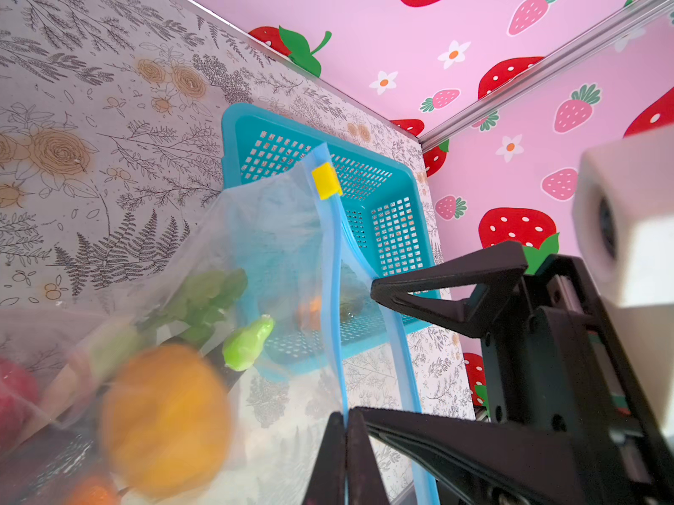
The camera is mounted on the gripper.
farther from viewpoint the spot at (535, 46) vs the spot at (402, 187):
the spot at (535, 46)
the spot at (612, 441) depth from viewpoint:
8.4 centimetres
the spot at (597, 448) camera range:
8.2 centimetres
the spot at (124, 176) distance from viewpoint:
30.8 centimetres
